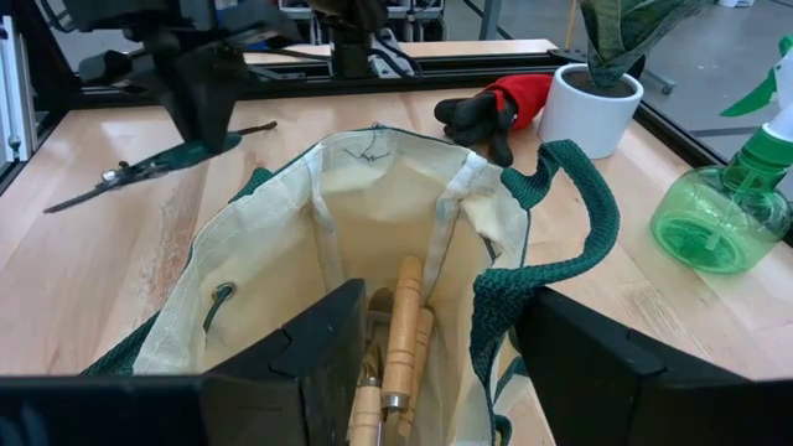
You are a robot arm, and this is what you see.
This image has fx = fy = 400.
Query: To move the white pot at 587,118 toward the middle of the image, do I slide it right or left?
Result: Left
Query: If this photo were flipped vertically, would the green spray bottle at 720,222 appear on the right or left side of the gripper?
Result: Right
